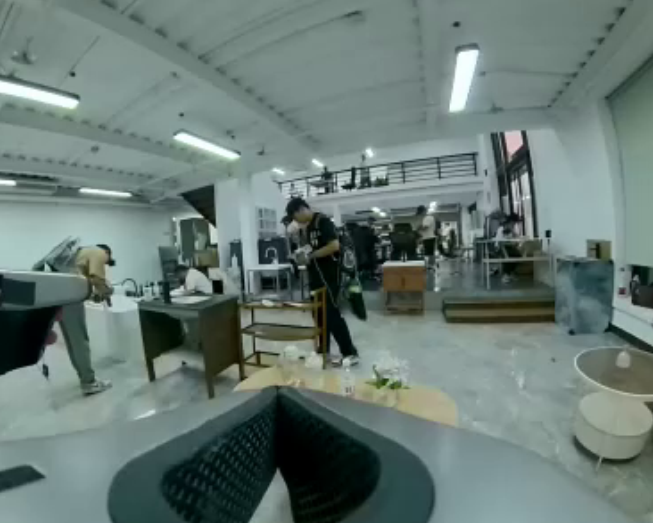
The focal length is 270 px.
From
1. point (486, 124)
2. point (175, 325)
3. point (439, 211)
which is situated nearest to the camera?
point (175, 325)

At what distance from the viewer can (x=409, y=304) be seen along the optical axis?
13.181ft

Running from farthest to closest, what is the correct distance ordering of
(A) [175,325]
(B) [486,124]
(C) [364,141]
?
(C) [364,141], (B) [486,124], (A) [175,325]

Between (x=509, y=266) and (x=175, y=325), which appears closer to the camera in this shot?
(x=175, y=325)

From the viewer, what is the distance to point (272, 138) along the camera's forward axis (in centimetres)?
387.4

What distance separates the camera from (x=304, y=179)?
5.740 metres

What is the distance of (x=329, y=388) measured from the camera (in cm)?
122.6

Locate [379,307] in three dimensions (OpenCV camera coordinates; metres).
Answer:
(0.860, 0.749, 4.365)

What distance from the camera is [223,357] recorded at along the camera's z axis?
193.0cm

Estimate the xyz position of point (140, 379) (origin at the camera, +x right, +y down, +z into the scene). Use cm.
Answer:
(-169.0, 111.9, 200.9)

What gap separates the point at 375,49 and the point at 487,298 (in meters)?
3.325

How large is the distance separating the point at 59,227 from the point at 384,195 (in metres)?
6.909

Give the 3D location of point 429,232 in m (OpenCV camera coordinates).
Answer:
(2.267, -0.619, 5.864)

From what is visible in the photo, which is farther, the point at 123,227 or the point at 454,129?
the point at 123,227

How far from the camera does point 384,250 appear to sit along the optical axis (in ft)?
18.128

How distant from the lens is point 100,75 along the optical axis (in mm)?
1650

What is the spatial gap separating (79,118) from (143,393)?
3236mm

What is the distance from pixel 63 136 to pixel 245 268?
11.945 feet

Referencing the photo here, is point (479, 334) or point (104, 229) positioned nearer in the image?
point (479, 334)

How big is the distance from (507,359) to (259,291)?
3.912 meters

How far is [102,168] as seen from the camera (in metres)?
3.773

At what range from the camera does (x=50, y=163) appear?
293.4cm

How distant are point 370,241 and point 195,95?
3.612 metres
